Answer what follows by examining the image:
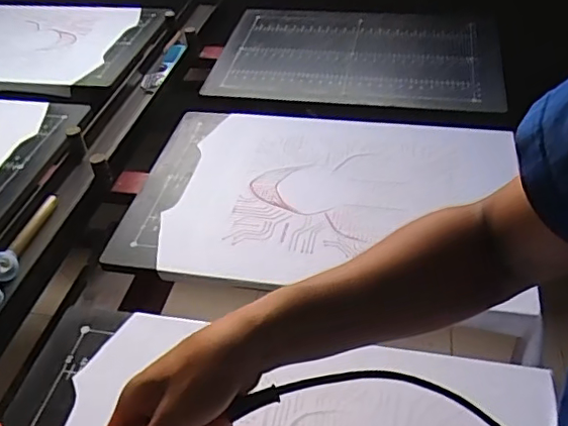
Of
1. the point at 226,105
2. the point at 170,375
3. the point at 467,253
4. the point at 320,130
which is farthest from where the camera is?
the point at 226,105

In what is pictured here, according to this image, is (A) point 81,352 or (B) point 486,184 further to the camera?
(B) point 486,184

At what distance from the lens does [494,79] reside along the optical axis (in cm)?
115.3

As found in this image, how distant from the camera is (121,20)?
4.930ft

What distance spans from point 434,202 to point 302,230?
0.755 ft

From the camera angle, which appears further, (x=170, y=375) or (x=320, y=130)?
(x=320, y=130)

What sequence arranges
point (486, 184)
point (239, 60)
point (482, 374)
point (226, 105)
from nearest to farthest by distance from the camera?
1. point (482, 374)
2. point (486, 184)
3. point (226, 105)
4. point (239, 60)

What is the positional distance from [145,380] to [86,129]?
28.71 inches

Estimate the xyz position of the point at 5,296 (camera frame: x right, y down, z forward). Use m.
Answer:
(-0.386, 0.116, 0.782)

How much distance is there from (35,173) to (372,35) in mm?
812

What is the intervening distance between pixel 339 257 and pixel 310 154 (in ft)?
0.803

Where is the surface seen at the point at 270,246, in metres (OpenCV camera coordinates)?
(-0.020, 0.049, 0.819)

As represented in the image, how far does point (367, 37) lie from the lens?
4.378 ft

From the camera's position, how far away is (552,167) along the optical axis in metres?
0.372

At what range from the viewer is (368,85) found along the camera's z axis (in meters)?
1.180

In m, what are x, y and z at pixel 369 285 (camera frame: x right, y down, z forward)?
(0.065, 0.055, 0.427)

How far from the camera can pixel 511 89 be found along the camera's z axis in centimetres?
113.1

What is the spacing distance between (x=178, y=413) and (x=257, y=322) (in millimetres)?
78

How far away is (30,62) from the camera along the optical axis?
1.443 m

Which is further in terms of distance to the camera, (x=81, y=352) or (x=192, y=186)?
(x=192, y=186)

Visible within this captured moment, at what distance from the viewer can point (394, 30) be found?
4.454 feet

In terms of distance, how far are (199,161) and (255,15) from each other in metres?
0.592

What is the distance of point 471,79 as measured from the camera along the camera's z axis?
45.84 inches
